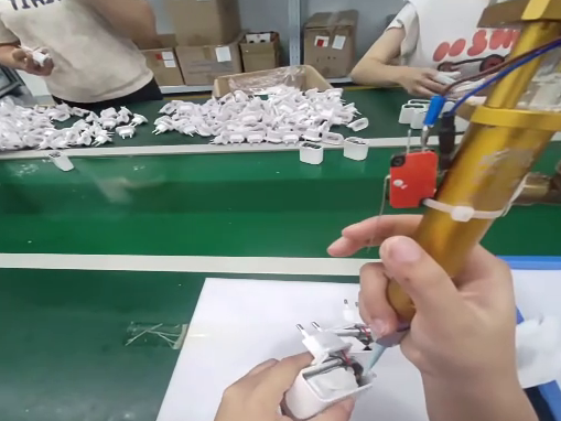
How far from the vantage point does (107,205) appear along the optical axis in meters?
0.725

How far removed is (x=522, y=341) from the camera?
366mm

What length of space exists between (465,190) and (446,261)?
43mm

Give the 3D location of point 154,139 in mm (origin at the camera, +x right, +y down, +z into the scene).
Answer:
(-310, -222, 919)

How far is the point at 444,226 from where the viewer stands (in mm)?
156

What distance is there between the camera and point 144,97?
1239 millimetres

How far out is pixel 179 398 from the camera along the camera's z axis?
1.104 feet

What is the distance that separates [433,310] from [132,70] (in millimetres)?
1228

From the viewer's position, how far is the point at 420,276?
0.145 meters

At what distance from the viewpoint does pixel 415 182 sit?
15.1 cm

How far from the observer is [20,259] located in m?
0.521

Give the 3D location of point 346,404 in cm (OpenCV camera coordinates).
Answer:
(4.6, 17.5, 21.9)

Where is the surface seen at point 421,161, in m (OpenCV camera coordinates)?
(0.052, -0.023, 0.145)

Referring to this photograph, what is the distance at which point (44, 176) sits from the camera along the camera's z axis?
81.7 cm
